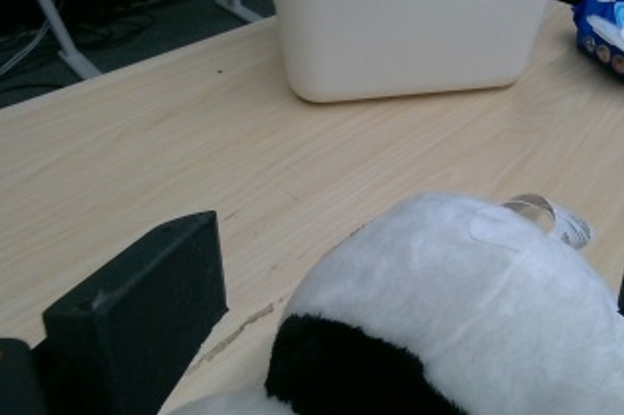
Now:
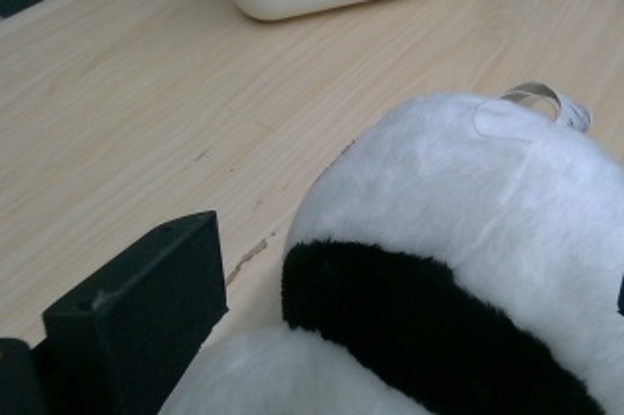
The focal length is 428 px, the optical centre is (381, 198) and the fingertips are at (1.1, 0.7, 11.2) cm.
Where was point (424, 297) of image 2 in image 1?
[394, 389]
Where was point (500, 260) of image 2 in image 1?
[470, 362]
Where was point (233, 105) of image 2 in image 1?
[269, 173]
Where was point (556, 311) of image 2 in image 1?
out of view
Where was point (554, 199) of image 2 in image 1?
[530, 309]
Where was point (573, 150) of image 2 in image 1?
[559, 264]
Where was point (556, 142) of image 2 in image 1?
[543, 254]
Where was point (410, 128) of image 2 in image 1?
[411, 223]
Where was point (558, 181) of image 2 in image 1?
[537, 293]
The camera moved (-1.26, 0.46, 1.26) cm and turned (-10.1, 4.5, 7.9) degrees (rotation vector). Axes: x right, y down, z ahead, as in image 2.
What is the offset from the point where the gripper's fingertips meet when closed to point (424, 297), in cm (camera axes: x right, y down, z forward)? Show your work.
Match in image 1: (394, 389)
Lens distortion: small
With the camera's turn undone = (394, 389) rotated by (10.1, -4.5, -7.9) degrees = (380, 303)
Shift in x = 380 - 424 = -44 px
Pixels from centre = 380 - 381 = -1 px
Depth = (focal length * move right - pixels from centre * move ahead) / shift = (428 * (-1.26) - (-1) * 1.26) / (-44) = (-539.28 - (-1.26)) / (-44) = -538.02 / (-44) = 12.2 cm
Right of the camera = (x - centre x) * depth / focal length = (424 - 381) * 12.2 / 428 = 1.2 cm
Down from the camera = (y - centre y) * depth / focal length = (297 - 198) * 12.2 / 428 = 2.8 cm
Offset = (right, down, depth) - fingertips = (1.2, 2.8, 12.2) - (1.1, 0.7, 11.2) = (0.1, 2.1, 1.0) cm
Would the fingertips close on that exact spot? no
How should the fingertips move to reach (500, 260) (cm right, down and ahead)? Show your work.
Match in image 1: (470, 362)
Lens distortion: small
With the camera's turn undone = (470, 362) rotated by (10.1, -4.5, -7.9) degrees = (447, 268)
Shift in x = 447 - 500 = -53 px
Pixels from centre = 447 - 381 = 66 px
Depth = (focal length * move right - pixels from centre * move ahead) / shift = (428 * (-1.26) - 66 * 1.26) / (-53) = (-539.28 - 83.16) / (-53) = -622.44 / (-53) = 11.7 cm
Right of the camera = (x - centre x) * depth / focal length = (500 - 381) * 11.7 / 428 = 3.3 cm
Down from the camera = (y - centre y) * depth / focal length = (260 - 198) * 11.7 / 428 = 1.7 cm
Offset = (right, down, depth) - fingertips = (3.3, 1.7, 11.7) - (1.1, 0.7, 11.2) = (2.2, 1.0, 0.5) cm
Would the fingertips close on that exact spot? maybe
